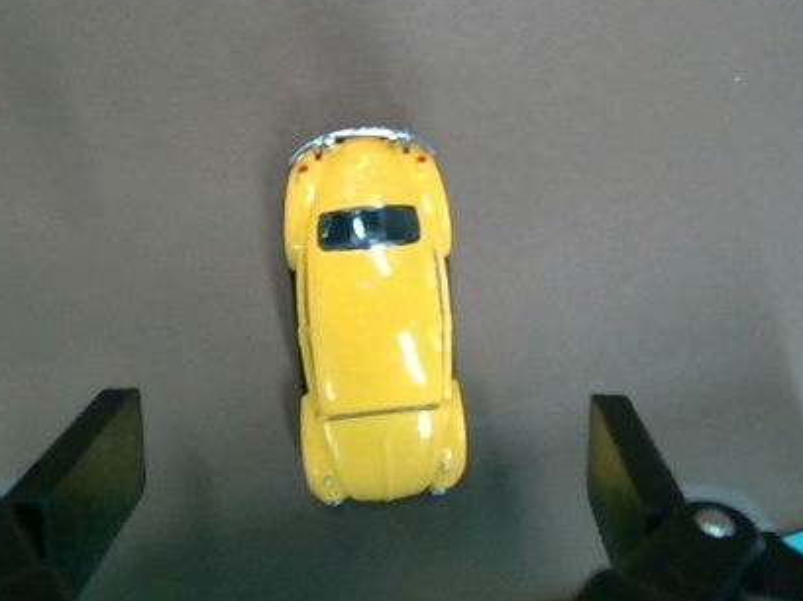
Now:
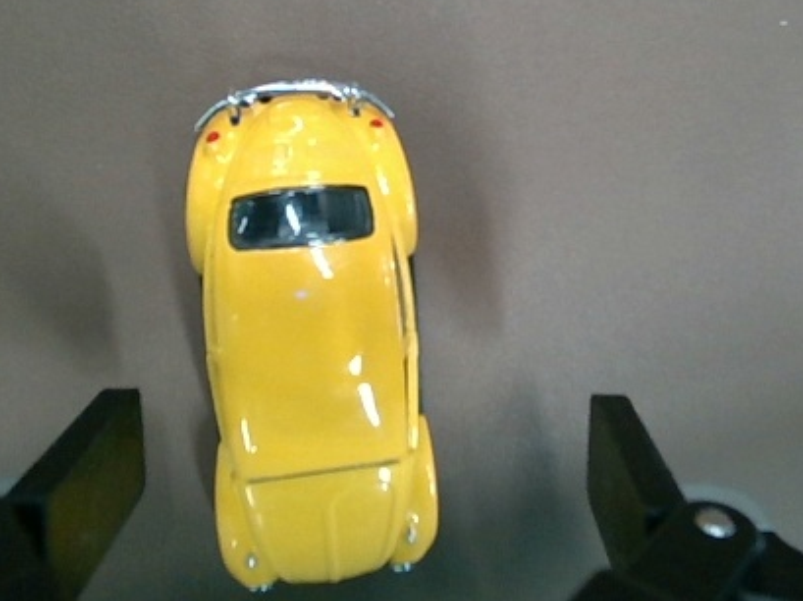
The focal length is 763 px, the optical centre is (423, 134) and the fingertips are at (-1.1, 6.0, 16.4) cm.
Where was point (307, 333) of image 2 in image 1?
[371, 312]
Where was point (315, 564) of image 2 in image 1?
[375, 486]
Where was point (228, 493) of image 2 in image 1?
[312, 431]
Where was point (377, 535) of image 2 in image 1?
[421, 465]
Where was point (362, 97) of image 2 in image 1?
[411, 139]
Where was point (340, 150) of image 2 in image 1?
[395, 179]
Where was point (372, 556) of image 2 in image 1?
[416, 482]
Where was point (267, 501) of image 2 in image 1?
[342, 435]
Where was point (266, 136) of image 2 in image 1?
[341, 169]
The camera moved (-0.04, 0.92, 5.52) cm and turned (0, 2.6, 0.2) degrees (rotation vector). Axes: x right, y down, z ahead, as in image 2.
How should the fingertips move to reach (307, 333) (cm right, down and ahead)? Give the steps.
Match in image 1: (371, 312)
Lens distortion: small
Without the rotation = (371, 312) rotated by (0, -2.6, -0.2) degrees = (337, 313)
Parallax in x = 337 - 307 = 30 px
Pixels from centre = 337 - 423 = -86 px
Depth = (focal length * move right - pixels from centre * move ahead) / parallax = (763 * (-0.04) - (-86) * 5.52) / 30 = (-30.52 - (-474.72)) / 30 = 444.2 / 30 = 14.8 cm
Right of the camera = (x - centre x) * depth / focal length = (307 - 423) * 14.8 / 763 = -2.3 cm
Down from the camera = (y - centre y) * depth / focal length = (333 - 134) * 14.8 / 763 = 3.9 cm
Offset = (right, down, depth) - fingertips = (-2.3, 3.9, 14.8) - (-1.1, 6.0, 16.4) = (-1.2, -2.1, -1.6) cm
Between the fingers? no
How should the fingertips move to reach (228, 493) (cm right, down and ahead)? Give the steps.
Match in image 1: (312, 431)
Lens distortion: small
Without the rotation = (312, 431) rotated by (0, -2.6, -0.2) degrees = (277, 434)
Parallax in y = 434 - 493 = -59 px
Pixels from centre = 434 - 134 = 300 px
Depth = (focal length * move down - pixels from centre * move ahead) / parallax = (763 * 0.92 - 300 * 5.52) / (-59) = (701.96 - 1656) / (-59) = -954.04 / (-59) = 16.2 cm
Right of the camera = (x - centre x) * depth / focal length = (228 - 423) * 16.2 / 763 = -4.1 cm
Down from the camera = (y - centre y) * depth / focal length = (493 - 134) * 16.2 / 763 = 7.6 cm
Offset = (right, down, depth) - fingertips = (-4.1, 7.6, 16.2) - (-1.1, 6.0, 16.4) = (-3.0, 1.6, -0.2) cm
Between the fingers? maybe
